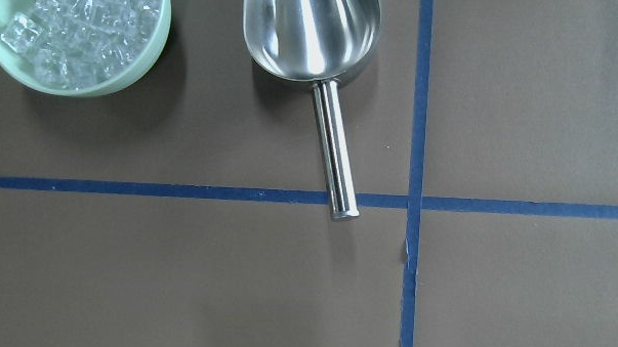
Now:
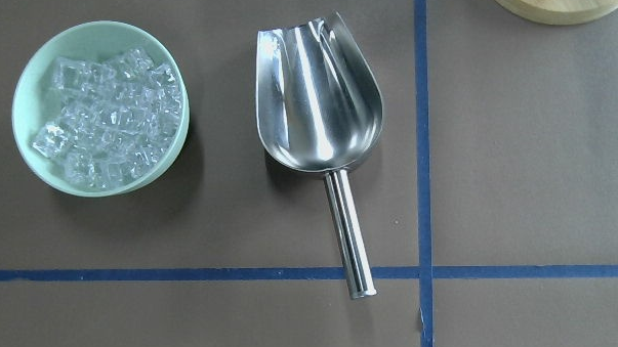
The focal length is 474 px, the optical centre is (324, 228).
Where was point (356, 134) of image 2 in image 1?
[350, 46]
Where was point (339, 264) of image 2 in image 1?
[324, 188]
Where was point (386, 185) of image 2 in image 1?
[380, 107]
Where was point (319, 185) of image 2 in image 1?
[306, 100]
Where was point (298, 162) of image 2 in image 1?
[285, 72]
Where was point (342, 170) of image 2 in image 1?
[332, 82]
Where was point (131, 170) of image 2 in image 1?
[105, 69]
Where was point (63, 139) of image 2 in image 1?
[34, 34]
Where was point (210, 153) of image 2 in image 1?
[194, 61]
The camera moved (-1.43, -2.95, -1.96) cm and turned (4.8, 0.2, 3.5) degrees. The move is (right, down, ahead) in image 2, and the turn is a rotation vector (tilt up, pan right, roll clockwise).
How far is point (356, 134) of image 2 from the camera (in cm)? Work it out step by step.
Same point in image 1: (350, 46)
Lens distortion: small
Without the rotation = (350, 46) rotated by (-4.8, -0.2, -3.5) degrees = (338, 89)
Shift in y = 89 − 134 = -45 px
Pixels from centre = 89 − 228 = -139 px
Depth = (focal length × move down − pixels from centre × move ahead) ÷ shift = (474 × (-2.95) − (-139) × (-1.96)) ÷ (-45) = (-1398.3 − 272.44) ÷ (-45) = -1670.74 ÷ (-45) = 37.1 cm
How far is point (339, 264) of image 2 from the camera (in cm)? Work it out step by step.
Same point in image 1: (324, 188)
Lens distortion: small
Without the rotation = (324, 188) rotated by (-4.8, -0.2, -3.5) degrees = (321, 228)
Shift in y = 228 − 264 = -36 px
Pixels from centre = 228 − 228 = 0 px
Depth = (focal length × move down − pixels from centre × move ahead) ÷ shift = (474 × (-2.95) − 0 × (-1.96)) ÷ (-36) = (-1398.3 − 0) ÷ (-36) = -1398.3 ÷ (-36) = 38.8 cm
